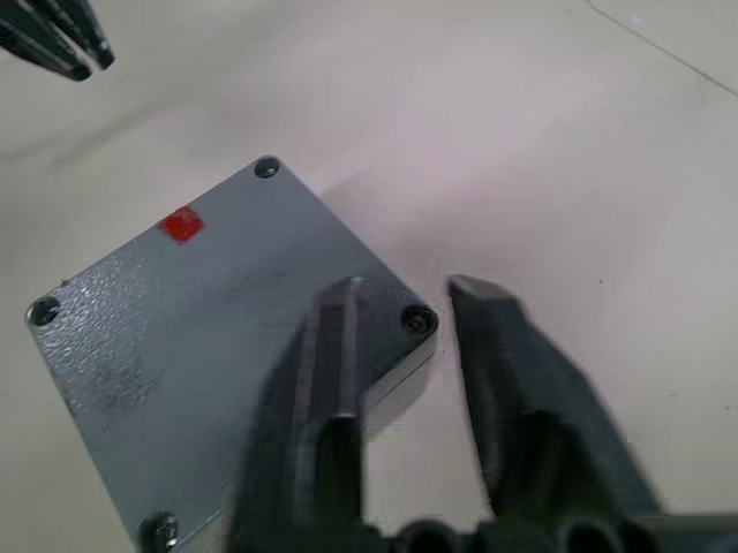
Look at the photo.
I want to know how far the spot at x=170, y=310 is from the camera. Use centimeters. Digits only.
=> 11.5
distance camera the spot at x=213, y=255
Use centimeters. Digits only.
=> 12.2
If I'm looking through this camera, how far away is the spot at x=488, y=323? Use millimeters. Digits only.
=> 79
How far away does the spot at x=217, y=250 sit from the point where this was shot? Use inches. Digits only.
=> 4.8
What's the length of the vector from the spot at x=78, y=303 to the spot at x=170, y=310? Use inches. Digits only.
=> 1.0
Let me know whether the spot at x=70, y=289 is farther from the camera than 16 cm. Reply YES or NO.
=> NO
